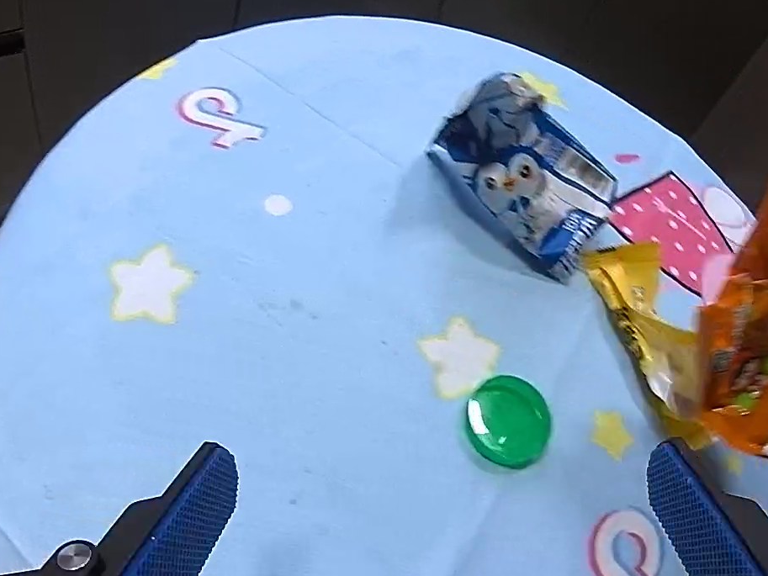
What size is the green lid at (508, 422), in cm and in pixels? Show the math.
Physical span: about 4.0 cm
Opposite edges: (508, 375), (508, 470)
Span in pixels = 470 - 375 = 95 px
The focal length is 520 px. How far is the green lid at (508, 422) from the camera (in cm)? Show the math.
Distance = focal length * physical span / span in pixels = 520 * 4.0 / 95 = 21.9 cm
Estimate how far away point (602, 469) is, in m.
0.21
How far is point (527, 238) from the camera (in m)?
0.26
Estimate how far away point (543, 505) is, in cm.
19.3
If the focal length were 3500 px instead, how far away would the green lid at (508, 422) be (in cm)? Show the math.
Distance = focal length * physical span / span in pixels = 3500 * 4.0 / 95 = 147.4 cm
